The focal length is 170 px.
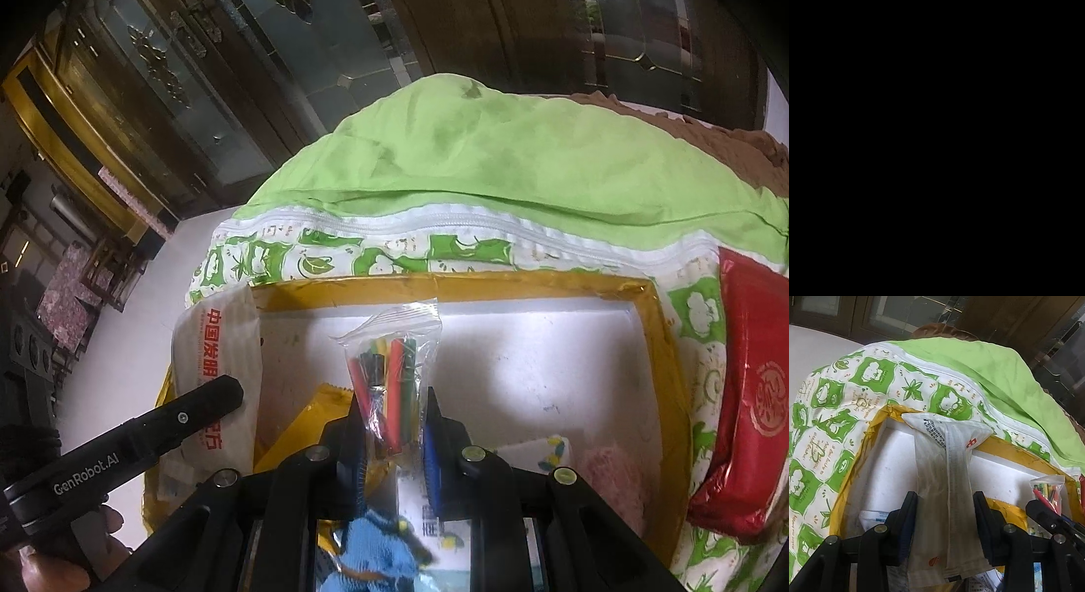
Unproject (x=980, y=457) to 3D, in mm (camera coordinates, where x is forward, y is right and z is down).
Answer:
(185, 48, 15)

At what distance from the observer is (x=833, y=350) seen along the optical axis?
808 mm

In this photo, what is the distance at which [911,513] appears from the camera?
9.5 cm

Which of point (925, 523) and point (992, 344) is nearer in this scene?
point (925, 523)

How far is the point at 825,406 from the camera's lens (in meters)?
0.157

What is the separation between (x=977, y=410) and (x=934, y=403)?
0.050m

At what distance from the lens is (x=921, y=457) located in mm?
125

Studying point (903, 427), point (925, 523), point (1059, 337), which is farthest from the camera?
point (1059, 337)

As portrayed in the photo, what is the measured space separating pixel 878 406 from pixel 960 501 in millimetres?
128

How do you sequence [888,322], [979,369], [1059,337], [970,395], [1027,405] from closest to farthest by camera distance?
[970,395]
[979,369]
[1027,405]
[1059,337]
[888,322]

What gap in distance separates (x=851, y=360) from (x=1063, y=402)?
1.060m

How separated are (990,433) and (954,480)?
0.194 ft

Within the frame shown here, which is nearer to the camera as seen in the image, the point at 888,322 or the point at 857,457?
the point at 857,457

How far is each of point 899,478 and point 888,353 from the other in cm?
13.6

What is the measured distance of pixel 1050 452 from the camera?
0.205 m

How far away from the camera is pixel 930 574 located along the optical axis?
0.263 ft

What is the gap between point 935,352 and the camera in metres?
0.193

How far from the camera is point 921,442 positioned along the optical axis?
129 mm

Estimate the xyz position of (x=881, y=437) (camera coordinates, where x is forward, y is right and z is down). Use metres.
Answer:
(0.150, -0.051, -0.006)

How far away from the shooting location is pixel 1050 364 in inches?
26.25

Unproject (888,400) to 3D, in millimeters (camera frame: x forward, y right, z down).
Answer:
(167, -51, -45)

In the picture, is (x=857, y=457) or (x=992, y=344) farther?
(x=992, y=344)

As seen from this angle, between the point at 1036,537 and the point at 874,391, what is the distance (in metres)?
0.182
